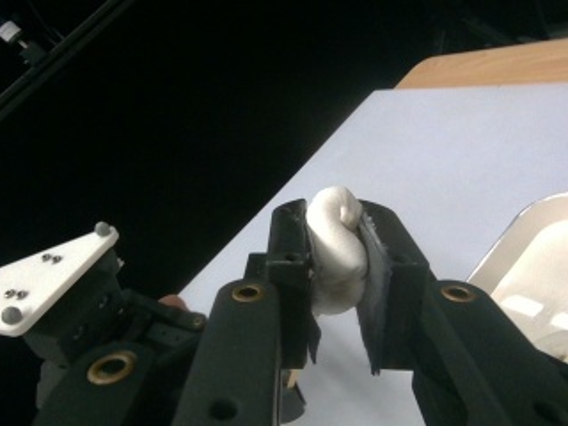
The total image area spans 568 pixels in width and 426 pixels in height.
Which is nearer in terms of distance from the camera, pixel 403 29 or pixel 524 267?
pixel 524 267

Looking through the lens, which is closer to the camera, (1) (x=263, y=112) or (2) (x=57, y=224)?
(2) (x=57, y=224)

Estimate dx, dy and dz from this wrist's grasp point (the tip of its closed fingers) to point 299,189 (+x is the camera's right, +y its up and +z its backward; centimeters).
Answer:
(0.8, 3.9, -38.3)

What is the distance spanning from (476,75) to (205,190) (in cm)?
78.8

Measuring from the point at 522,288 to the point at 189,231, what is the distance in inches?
37.95

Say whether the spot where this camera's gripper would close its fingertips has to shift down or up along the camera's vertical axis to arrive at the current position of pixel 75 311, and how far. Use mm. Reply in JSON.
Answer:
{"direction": "down", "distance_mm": 36}

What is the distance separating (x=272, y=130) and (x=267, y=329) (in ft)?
3.590

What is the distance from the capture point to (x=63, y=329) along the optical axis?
169 millimetres

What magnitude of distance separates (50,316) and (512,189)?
1.005 feet

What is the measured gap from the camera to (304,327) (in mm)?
80

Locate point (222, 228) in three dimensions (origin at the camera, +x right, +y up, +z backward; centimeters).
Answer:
(-17.9, -4.4, -113.7)

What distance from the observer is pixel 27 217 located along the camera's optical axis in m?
0.945

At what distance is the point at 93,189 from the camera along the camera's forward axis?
3.230 ft

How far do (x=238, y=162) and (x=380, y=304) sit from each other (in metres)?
1.051

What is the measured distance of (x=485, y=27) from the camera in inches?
50.87

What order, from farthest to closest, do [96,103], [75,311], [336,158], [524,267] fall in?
[96,103] → [336,158] → [524,267] → [75,311]

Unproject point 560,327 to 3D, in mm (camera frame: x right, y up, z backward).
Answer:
(150, -62, -204)

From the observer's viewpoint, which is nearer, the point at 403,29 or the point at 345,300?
the point at 345,300

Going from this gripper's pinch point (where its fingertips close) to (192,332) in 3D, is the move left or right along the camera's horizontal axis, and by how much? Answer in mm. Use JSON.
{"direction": "left", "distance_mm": 60}

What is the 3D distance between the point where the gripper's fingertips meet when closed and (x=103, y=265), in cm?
12.8

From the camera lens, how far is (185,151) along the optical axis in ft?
3.425

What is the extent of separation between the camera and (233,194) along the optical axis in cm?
112.5

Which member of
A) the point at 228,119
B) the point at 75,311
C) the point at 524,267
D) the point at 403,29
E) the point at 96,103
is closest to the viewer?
the point at 75,311

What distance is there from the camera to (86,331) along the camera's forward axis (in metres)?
0.181

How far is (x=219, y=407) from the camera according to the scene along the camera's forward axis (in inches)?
1.93

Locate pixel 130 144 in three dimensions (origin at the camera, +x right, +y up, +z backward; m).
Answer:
(-0.392, 0.175, -0.990)

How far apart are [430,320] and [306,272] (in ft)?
0.082
